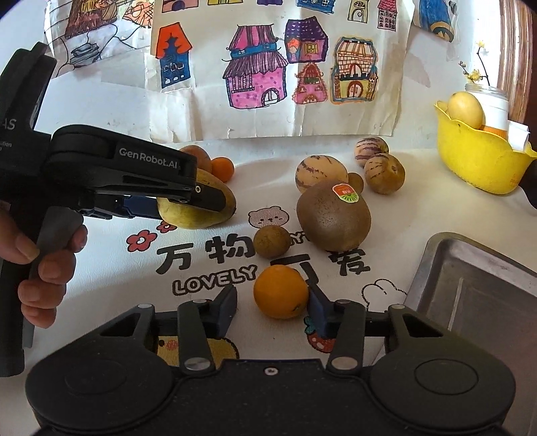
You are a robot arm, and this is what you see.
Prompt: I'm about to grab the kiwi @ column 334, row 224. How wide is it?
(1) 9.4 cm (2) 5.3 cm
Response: 2

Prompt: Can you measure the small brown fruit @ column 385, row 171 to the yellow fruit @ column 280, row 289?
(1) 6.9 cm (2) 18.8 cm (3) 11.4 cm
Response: 2

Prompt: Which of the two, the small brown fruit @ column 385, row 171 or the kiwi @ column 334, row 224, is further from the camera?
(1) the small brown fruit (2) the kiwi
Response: 1

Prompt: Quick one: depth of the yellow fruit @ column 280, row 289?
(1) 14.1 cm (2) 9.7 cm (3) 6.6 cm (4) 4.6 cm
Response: 1

